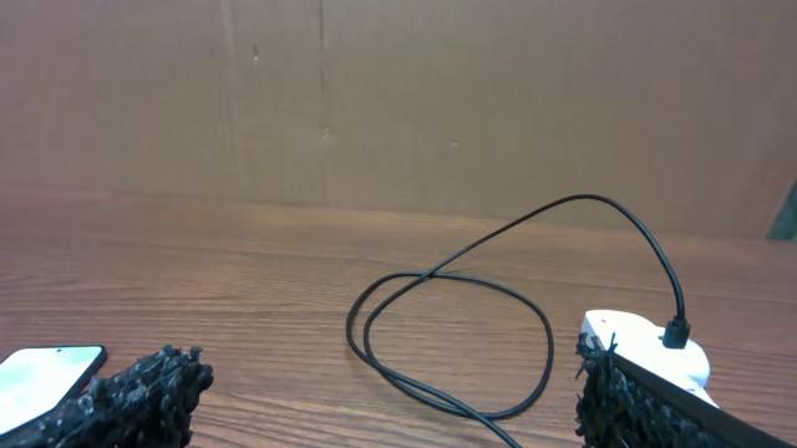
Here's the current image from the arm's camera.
To get the tool pointing straight at the phone at (45, 372), which way do I go and by how much?
278mm to the left, 169mm down.
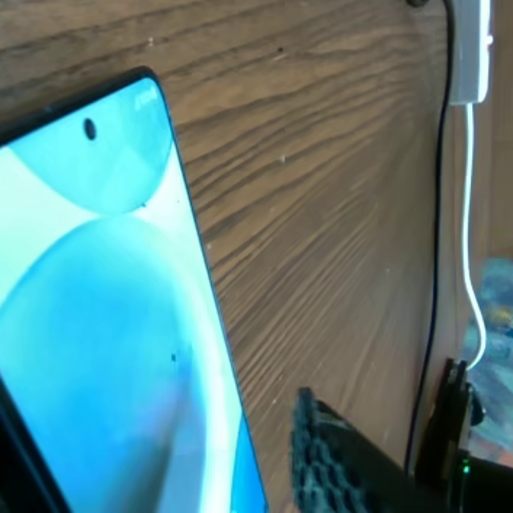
To get the tool pointing straight at the phone, which way do I go and by how much?
20mm to the left, 39mm up.
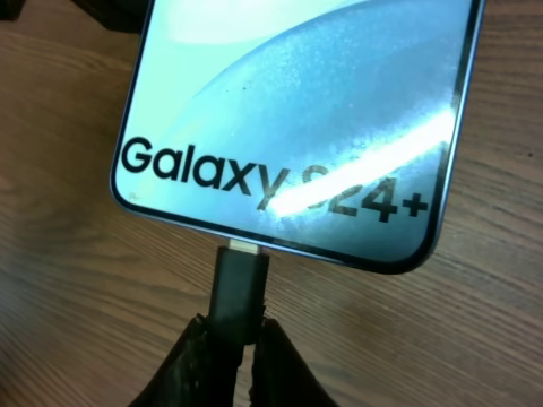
To get the tool pointing straight at the phone, which way do I go and by how much?
11mm to the right, 55mm up.
